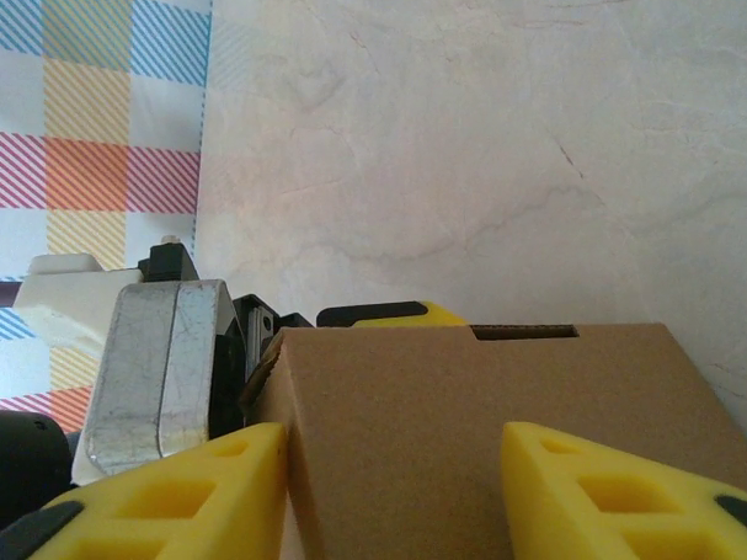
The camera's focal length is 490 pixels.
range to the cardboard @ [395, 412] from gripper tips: 0.8 centimetres
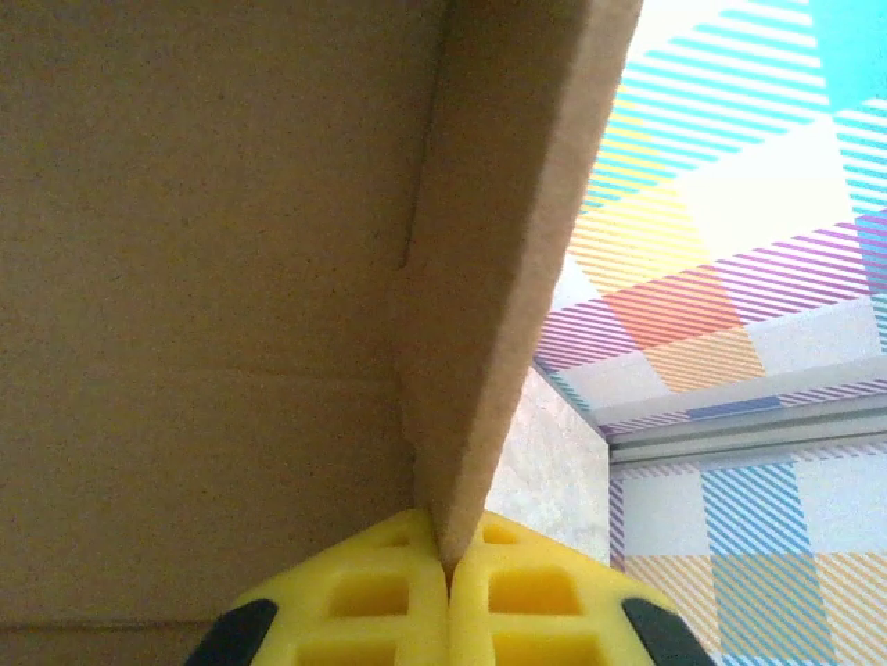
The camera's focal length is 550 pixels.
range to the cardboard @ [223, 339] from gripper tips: 7.2 centimetres
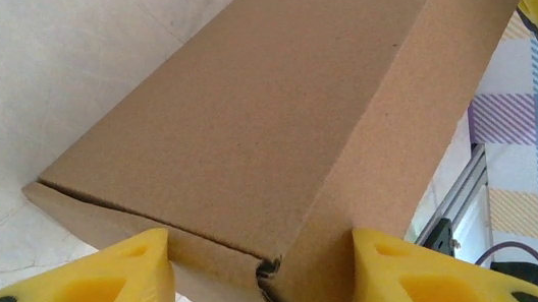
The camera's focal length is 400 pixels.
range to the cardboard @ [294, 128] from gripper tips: 3.2 centimetres
